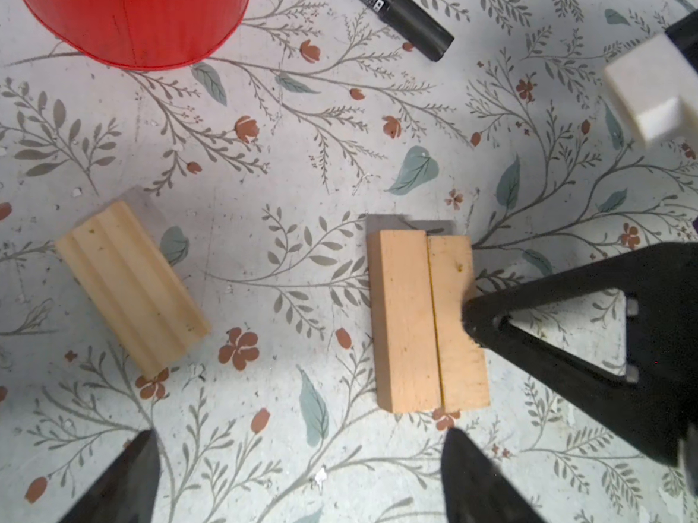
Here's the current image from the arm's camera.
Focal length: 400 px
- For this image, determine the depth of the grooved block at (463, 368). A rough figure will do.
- 18 centimetres
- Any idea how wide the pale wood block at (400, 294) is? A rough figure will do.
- 3 centimetres
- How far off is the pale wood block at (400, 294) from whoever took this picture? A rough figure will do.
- 18 centimetres
